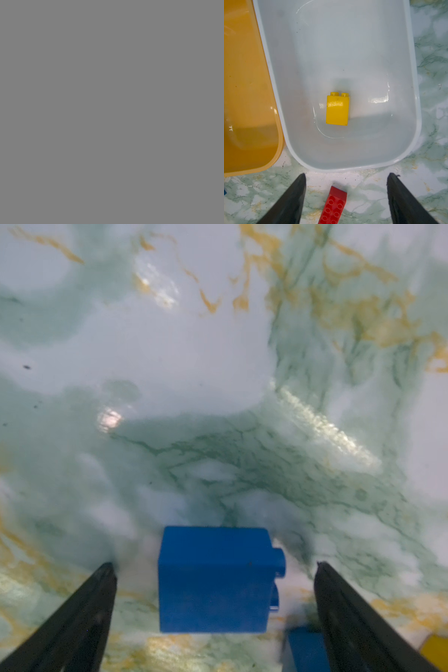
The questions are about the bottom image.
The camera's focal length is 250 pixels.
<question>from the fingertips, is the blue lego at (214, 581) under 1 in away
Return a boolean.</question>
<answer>True</answer>
